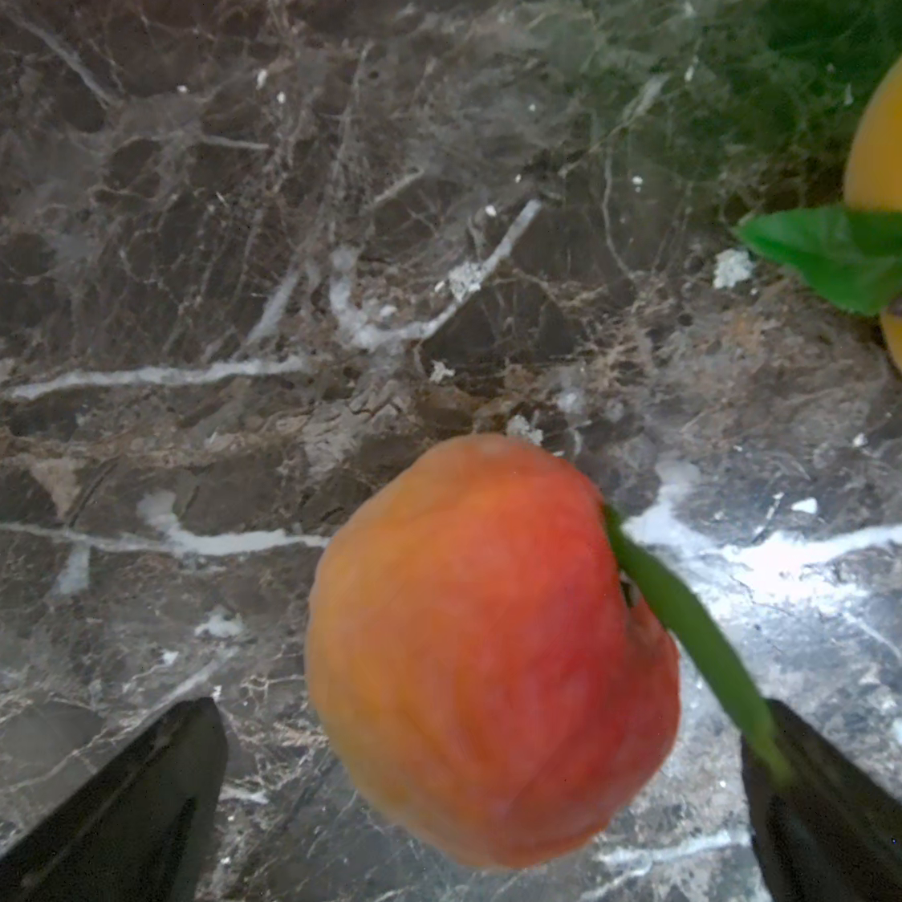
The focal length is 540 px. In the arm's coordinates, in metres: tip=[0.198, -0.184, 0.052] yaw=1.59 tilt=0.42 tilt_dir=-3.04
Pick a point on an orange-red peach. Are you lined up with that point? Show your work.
Orange-red peach: pixel (488, 648)
Where the gripper would land: (478, 722)
Error right in the image ≈ 0.002 m
Error up in the image ≈ 0.022 m
Image right, in the arm's axes = (cos(yaw), sin(yaw)) = (cos(1.59), sin(1.59)) = (-0.019, 1.000)
Image up, in the arm's axes = (-sin(yaw), cos(yaw)) = (-1.000, -0.019)
Move = error right × image right + error up × image up = 0.002 × (-0.019, 1.000) + 0.022 × (-1.000, -0.019) = (-0.022, 0.002) m
Target = tip + move = (0.198, -0.184) + (-0.022, 0.002) = (0.176, -0.182) m
Length of the move = √((-0.022)² + 0.002²) = 0.022 m
Lined up (within 0.02 m)? 0.022 ≥ 0.02, so no
